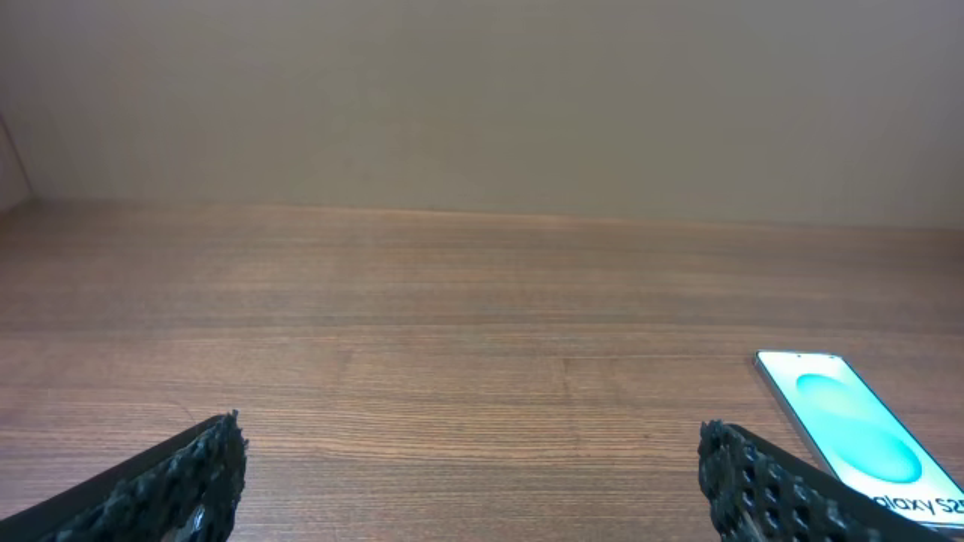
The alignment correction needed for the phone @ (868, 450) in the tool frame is 0.246 m right and 0.166 m down.
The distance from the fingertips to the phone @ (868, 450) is 0.335 m.
